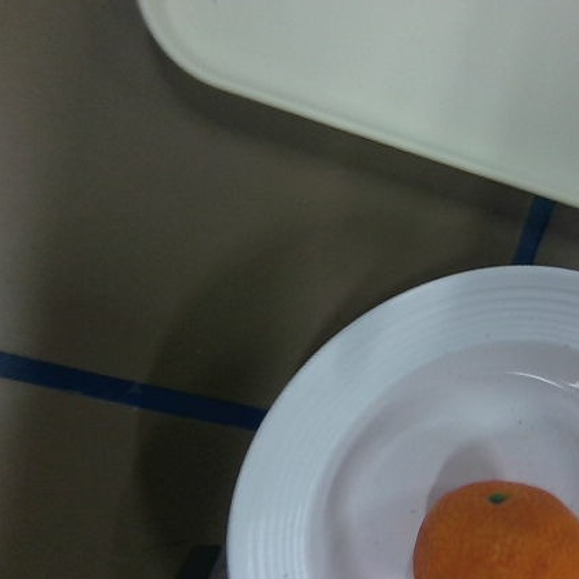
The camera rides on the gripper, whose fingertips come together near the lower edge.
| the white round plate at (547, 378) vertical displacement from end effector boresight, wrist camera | up by 0.023 m |
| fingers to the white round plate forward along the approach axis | 0.133 m |
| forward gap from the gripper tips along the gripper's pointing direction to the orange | 0.084 m |
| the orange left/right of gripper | right |
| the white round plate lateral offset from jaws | right by 0.070 m |
